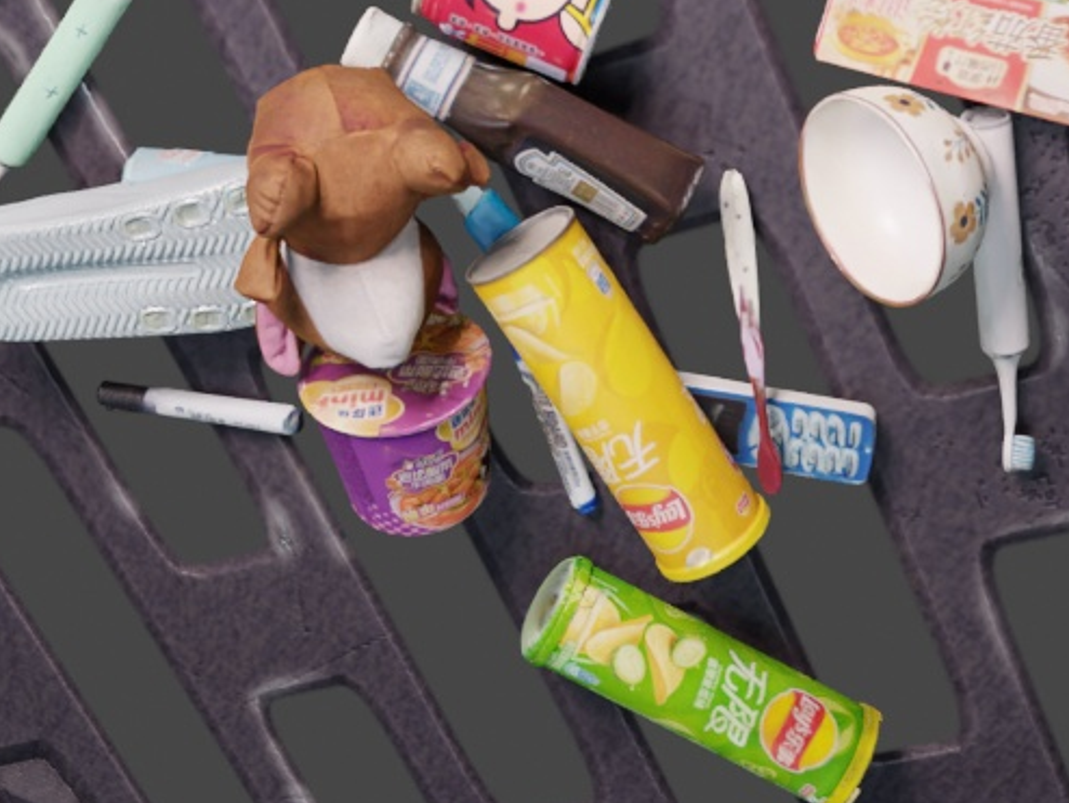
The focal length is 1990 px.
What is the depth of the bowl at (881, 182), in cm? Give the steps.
Edge pixels: (892, 85), (892, 307)
True span ~ 11.3 cm
Apparent span = 307 - 85 = 222 px
Distance from the camera = focal length * true span / apparent span = 1990 * 11.3 / 222 = 101.3 cm
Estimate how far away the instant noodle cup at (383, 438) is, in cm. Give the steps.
Edge pixels: (437, 314), (437, 534)
True span ~ 12.7 cm
Apparent span = 534 - 314 = 220 px
Distance from the camera = focal length * true span / apparent span = 1990 * 12.7 / 220 = 114.9 cm
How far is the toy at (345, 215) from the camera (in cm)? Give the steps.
Edge pixels: (364, 68), (364, 364)
True span ~ 15.5 cm
Apparent span = 364 - 68 = 296 px
Distance from the camera = focal length * true span / apparent span = 1990 * 15.5 / 296 = 104.2 cm
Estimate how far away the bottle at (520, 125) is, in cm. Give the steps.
Edge pixels: (348, 38), (686, 207)
True span ~ 20.0 cm
Apparent span = sqrt((686 - 348)**2 + (207 - 38)**2) = 378 px
Distance from the camera = focal length * true span / apparent span = 1990 * 20.0 / 378 = 105.3 cm
